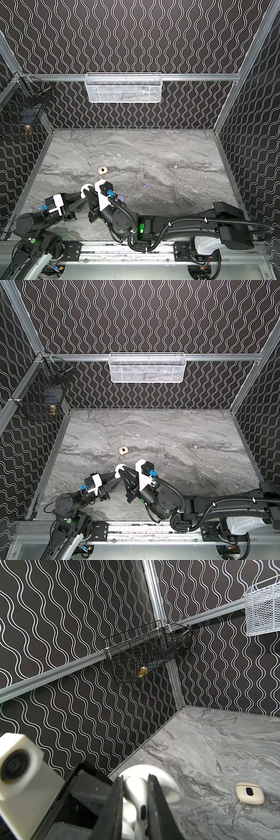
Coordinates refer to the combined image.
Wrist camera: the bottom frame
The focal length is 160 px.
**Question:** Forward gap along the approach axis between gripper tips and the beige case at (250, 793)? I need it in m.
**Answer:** 0.159 m along the approach axis.

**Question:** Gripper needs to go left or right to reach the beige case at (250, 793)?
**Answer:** The beige case at (250, 793)? right.

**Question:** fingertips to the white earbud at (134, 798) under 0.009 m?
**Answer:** No

